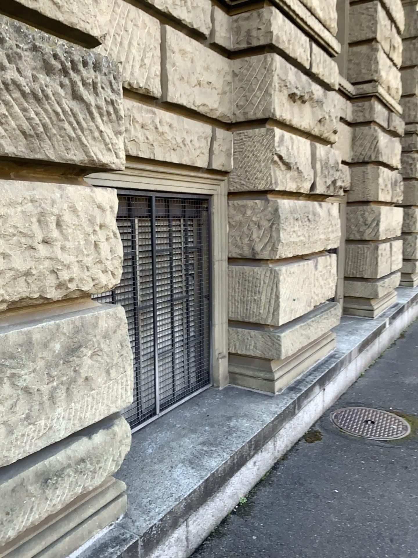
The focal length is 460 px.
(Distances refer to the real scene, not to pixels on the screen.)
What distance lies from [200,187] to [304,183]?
0.99 meters

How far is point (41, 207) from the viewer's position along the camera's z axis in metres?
1.57

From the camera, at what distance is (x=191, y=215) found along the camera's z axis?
3.39m

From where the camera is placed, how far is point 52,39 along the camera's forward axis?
62.7 inches

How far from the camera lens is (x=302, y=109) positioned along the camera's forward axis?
3736mm

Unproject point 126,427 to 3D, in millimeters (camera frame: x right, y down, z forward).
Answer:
(-357, 673, 2020)

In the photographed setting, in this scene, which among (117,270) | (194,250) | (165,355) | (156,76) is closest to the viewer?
(117,270)

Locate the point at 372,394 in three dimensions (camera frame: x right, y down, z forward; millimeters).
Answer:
(1580, 1169, 4453)

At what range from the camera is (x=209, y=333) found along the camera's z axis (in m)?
3.66

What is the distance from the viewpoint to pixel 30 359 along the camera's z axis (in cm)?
158

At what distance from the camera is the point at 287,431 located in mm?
3332

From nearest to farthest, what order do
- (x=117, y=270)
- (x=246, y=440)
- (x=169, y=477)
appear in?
(x=117, y=270) < (x=169, y=477) < (x=246, y=440)

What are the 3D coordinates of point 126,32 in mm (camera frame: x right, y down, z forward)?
(-395, -1159, 2236)

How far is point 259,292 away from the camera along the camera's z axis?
353 centimetres

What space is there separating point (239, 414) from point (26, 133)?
2331mm

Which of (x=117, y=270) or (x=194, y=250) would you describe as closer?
(x=117, y=270)

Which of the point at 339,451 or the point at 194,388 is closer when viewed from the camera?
the point at 339,451

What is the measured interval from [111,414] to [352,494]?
5.65ft

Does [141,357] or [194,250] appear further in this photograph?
[194,250]

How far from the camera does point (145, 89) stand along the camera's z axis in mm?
2547

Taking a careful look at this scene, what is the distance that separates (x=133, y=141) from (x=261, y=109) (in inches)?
54.1

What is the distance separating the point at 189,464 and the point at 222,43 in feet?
9.06

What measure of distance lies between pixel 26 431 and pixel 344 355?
3538 mm
